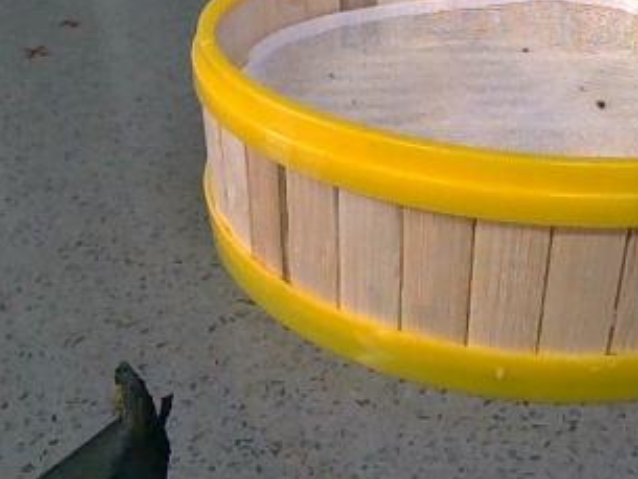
1. Of the point at x=394, y=438 and the point at x=76, y=239, which has the smaller depth?
the point at x=394, y=438
2. Depth estimate for the point at x=509, y=318, please.
~19.5 cm
3. How far is the point at x=498, y=341 from where the picture was taken?
~19.9 cm
4. What's the depth to the point at x=425, y=30?
~35.7 cm
5. Who's closer to the camera, the point at x=67, y=429 or the point at x=61, y=226?
the point at x=67, y=429
